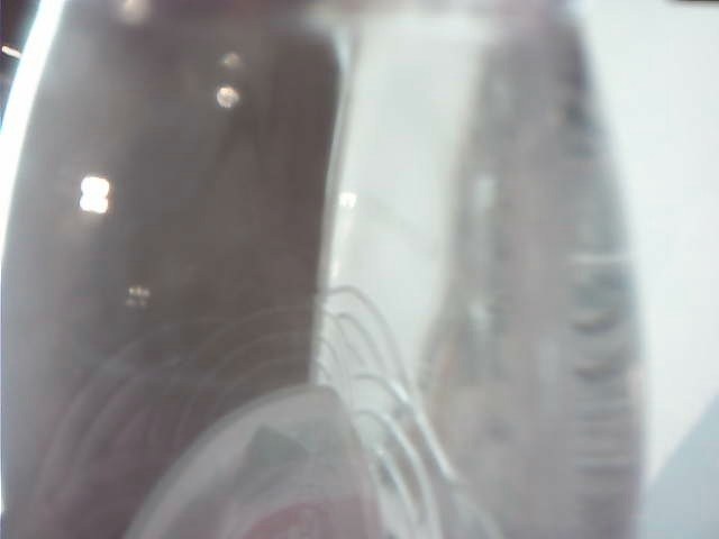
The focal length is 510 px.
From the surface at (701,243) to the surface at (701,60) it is 0.054 metres.
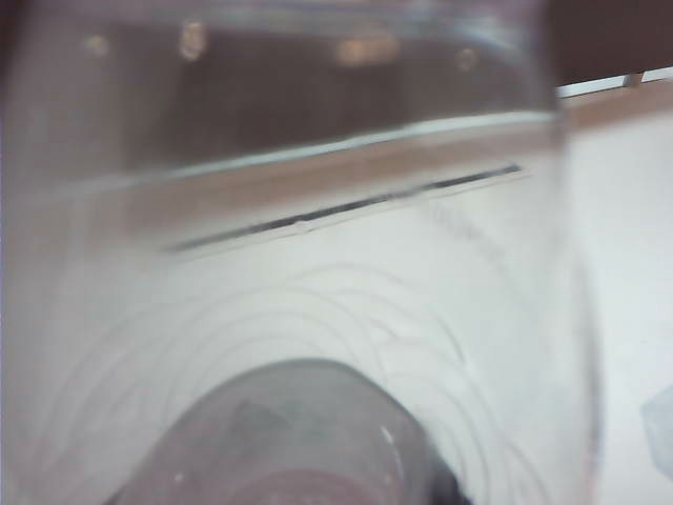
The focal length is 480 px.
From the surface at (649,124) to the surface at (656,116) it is 0.040 metres.
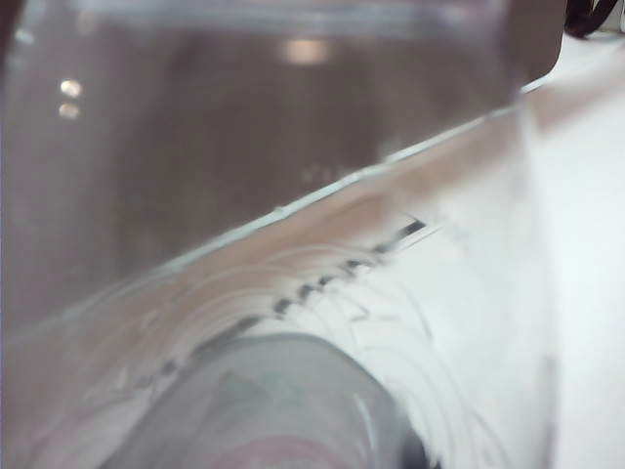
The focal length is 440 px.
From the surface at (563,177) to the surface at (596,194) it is 0.046 metres.
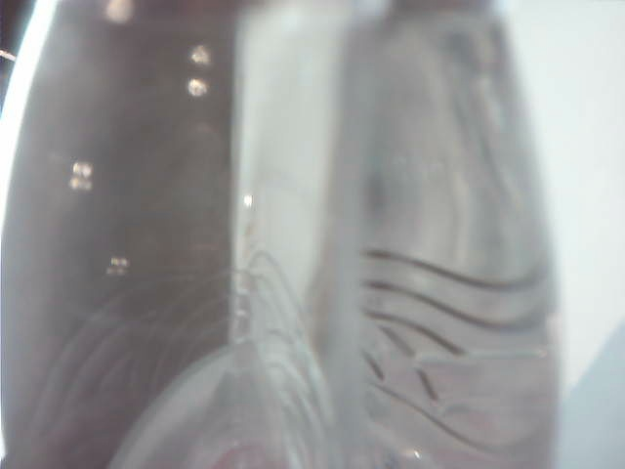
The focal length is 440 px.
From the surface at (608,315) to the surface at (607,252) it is 0.022 metres.
